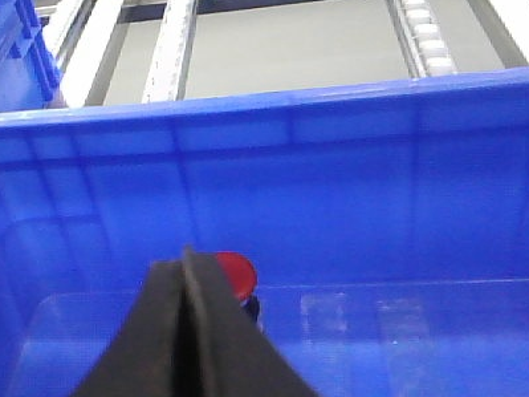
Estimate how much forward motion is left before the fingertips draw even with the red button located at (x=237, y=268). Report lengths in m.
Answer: 0.236
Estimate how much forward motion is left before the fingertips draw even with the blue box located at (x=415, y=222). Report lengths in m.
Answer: 0.271
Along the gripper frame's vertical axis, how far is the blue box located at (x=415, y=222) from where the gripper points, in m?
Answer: down by 0.130
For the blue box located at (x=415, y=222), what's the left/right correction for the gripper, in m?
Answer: right by 0.150
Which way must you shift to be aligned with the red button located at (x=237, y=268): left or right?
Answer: right
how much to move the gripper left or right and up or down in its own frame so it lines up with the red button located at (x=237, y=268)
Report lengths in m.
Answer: right by 0.035 / down by 0.143
